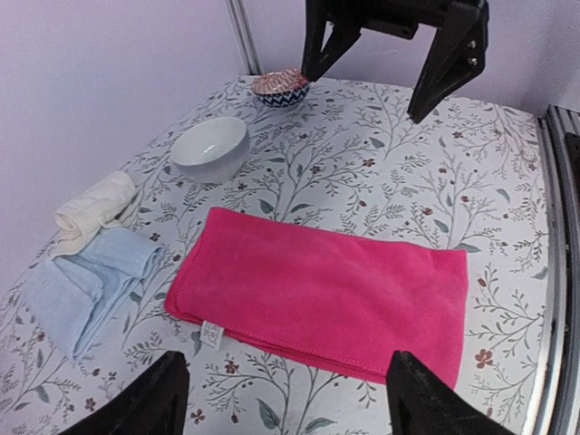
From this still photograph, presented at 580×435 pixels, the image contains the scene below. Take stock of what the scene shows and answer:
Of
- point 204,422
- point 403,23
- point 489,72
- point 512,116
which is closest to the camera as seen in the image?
point 403,23

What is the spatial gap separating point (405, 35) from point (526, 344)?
0.948ft

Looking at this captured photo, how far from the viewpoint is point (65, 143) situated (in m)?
0.44

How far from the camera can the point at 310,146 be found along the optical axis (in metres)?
0.47

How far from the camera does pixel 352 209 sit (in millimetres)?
365

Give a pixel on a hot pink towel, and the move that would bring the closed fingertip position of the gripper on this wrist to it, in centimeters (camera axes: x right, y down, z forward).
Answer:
[317, 294], offset (2.9, 2.7, 19.6)

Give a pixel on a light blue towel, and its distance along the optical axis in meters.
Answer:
[90,285], 0.326 meters

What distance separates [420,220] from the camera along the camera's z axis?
1.093 feet

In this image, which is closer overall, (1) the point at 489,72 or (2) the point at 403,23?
(2) the point at 403,23

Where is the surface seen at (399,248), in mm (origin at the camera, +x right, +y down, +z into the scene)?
(115, 36, 301)

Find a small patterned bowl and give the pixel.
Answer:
(279,86)

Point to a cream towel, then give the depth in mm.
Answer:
[90,207], 369 mm

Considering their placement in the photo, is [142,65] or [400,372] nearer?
[400,372]

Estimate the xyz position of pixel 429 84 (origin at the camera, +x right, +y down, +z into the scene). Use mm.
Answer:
(83, -75, 156)

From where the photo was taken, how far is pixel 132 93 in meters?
0.53

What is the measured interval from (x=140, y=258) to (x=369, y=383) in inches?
11.04

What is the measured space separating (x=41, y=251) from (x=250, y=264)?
424 millimetres

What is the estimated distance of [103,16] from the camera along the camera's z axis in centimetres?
41.7

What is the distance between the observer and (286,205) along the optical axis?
392 millimetres

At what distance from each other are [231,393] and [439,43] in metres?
0.31

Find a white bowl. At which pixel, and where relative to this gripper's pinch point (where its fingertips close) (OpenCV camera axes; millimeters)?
(210, 145), offset (-119, -157, 370)

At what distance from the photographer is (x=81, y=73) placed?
42.5 cm
